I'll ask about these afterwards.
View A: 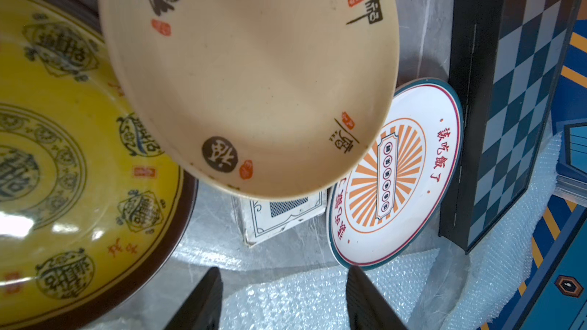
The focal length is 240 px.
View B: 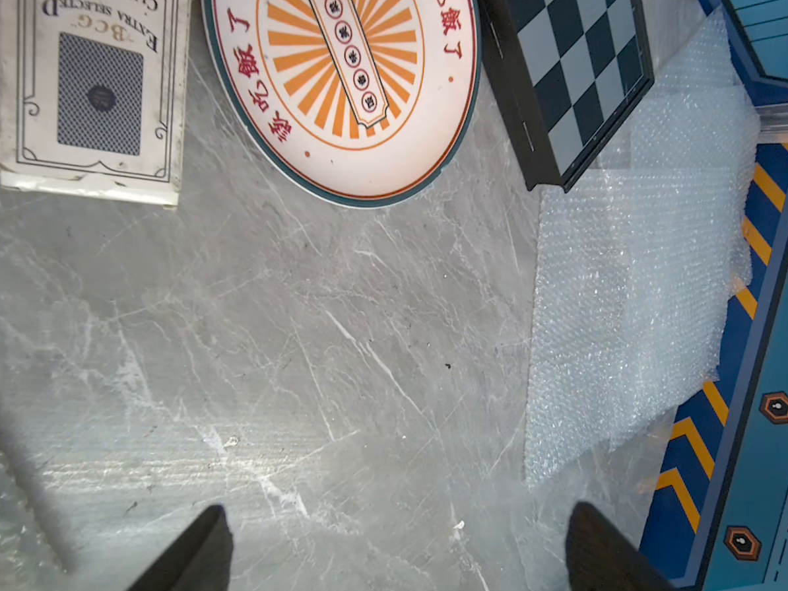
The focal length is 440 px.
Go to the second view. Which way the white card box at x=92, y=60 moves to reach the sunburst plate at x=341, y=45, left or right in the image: right.
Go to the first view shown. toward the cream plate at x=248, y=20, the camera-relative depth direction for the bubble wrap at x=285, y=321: closer
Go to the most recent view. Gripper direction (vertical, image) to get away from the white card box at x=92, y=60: down.
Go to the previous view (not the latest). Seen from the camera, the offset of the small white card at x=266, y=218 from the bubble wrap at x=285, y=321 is 1.2 centimeters left, 11.5 centimeters up and 7.9 centimeters back.
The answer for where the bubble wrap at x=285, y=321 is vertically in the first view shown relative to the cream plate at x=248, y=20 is down.
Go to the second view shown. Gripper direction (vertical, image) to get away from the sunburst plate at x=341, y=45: down.
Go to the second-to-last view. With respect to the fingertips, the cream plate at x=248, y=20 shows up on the left side of the frame.
